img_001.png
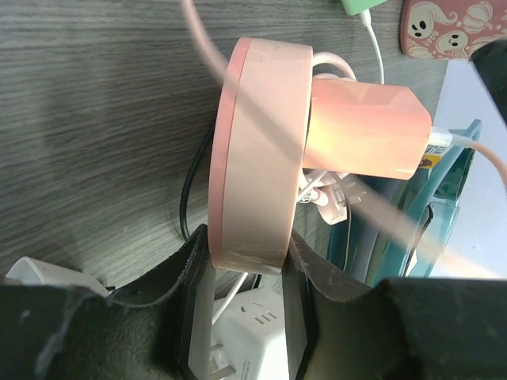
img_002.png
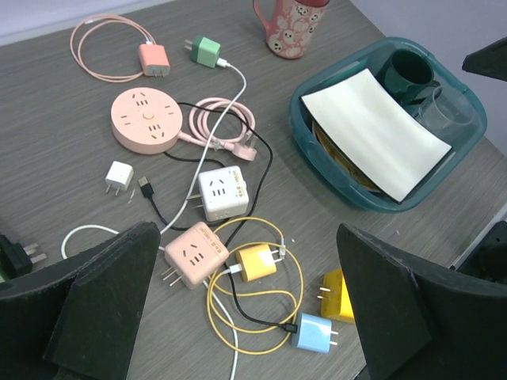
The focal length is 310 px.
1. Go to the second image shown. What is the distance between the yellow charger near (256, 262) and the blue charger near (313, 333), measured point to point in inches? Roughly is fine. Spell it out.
four inches
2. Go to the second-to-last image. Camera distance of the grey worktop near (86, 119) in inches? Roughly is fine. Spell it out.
five inches
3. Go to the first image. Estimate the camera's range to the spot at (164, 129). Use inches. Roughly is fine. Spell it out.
six inches
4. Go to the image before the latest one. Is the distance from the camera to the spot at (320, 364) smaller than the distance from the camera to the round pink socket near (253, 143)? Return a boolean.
true
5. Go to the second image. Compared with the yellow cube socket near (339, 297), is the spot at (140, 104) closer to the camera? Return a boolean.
false
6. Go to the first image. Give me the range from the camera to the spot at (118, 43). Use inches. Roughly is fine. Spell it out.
five inches
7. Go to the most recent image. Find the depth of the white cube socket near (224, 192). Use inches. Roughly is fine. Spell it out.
sixteen inches
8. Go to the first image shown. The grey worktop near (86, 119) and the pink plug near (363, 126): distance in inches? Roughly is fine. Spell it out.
four inches
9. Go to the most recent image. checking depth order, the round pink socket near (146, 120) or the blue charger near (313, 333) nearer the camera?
the blue charger
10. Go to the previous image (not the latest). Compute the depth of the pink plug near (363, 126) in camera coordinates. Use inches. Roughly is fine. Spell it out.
four inches
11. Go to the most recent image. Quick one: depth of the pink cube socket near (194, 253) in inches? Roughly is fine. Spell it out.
fourteen inches
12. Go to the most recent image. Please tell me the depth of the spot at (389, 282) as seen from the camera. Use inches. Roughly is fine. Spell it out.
four inches
